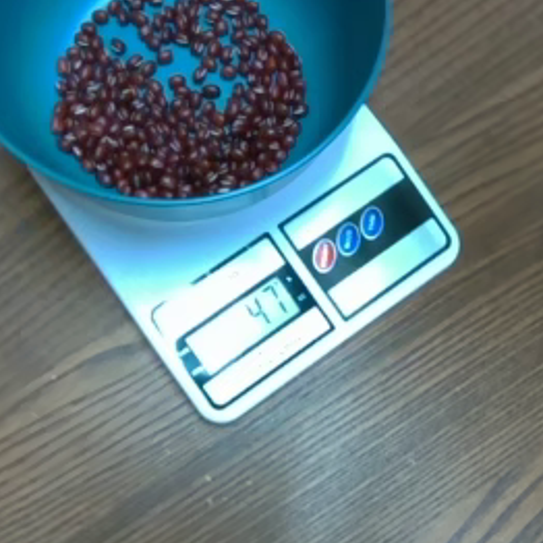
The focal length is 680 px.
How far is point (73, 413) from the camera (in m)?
0.317
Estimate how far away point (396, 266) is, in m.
0.324
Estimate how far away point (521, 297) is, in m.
0.344
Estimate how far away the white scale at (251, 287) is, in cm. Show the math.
True size ≈ 15.0 cm
Edges: (125, 304), (381, 127)
Size in pixels = sqrt((381 - 125)^2 + (304 - 127)^2) = 311 px
Depth = focal length * true size / size in pixels = 680 * 15.0 / 311 = 32.8 cm
